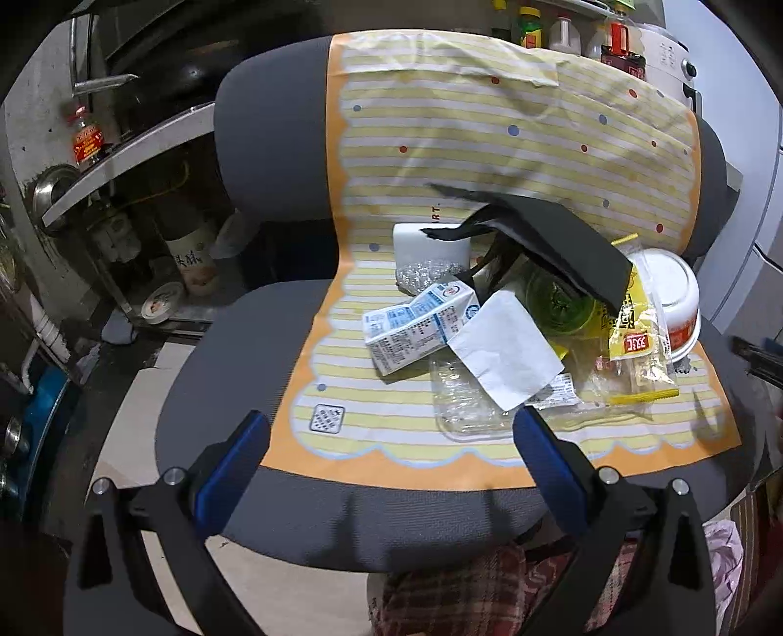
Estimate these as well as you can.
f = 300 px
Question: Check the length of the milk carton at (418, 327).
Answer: Approximately 10.6 centimeters

